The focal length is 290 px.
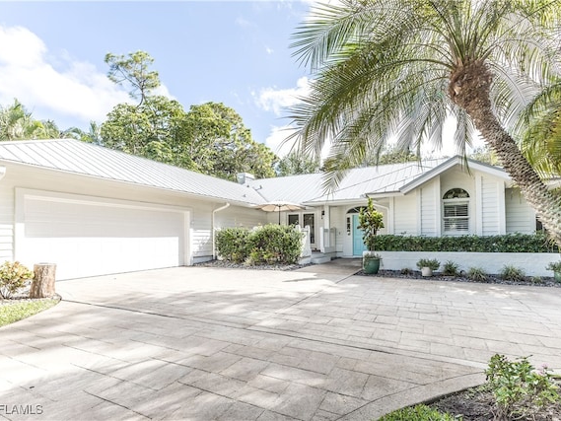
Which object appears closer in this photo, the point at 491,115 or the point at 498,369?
the point at 498,369

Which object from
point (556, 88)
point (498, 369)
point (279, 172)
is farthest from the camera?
point (279, 172)

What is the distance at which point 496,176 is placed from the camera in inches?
383

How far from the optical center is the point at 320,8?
3577mm

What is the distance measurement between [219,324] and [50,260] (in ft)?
21.1

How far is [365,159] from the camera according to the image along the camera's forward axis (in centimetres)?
527

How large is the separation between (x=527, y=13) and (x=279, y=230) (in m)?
9.47

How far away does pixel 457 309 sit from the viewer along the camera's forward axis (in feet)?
18.0

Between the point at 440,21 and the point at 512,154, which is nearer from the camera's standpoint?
the point at 512,154

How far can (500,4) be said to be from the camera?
3345 millimetres

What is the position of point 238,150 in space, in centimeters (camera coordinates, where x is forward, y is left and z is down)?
(2651, 377, -540)

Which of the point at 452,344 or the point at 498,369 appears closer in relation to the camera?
the point at 498,369

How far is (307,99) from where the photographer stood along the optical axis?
4.00 metres

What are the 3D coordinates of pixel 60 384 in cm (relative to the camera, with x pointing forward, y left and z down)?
(294, 214, 169)

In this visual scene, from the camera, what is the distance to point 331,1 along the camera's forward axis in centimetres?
357

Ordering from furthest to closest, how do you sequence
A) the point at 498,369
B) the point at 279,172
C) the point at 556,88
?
the point at 279,172 → the point at 556,88 → the point at 498,369

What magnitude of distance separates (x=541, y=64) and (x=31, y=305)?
375 inches

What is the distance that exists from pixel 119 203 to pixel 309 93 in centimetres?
841

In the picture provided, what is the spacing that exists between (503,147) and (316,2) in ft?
8.86

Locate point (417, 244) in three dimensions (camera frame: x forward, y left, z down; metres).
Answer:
(10.14, -4.81, 1.18)

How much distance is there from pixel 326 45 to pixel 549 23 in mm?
2669

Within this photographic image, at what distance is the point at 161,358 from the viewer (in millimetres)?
3487

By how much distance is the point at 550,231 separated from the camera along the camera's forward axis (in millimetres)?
2577
